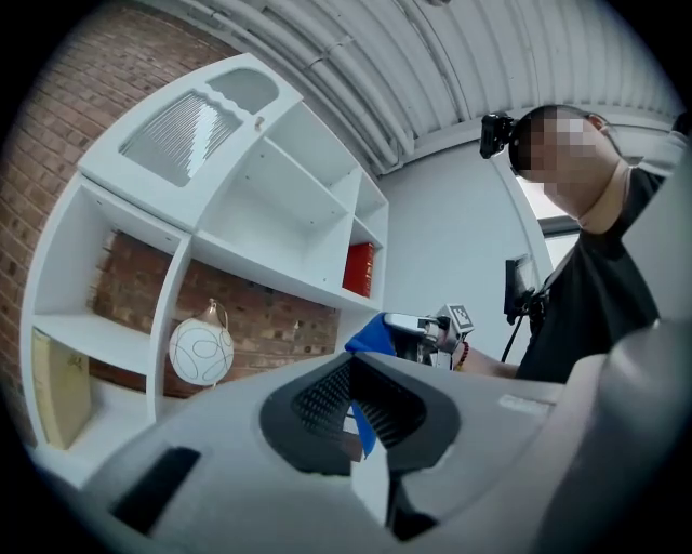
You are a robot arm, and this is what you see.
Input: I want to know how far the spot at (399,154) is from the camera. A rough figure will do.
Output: Approx. 1.21m.
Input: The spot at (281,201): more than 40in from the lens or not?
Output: No.
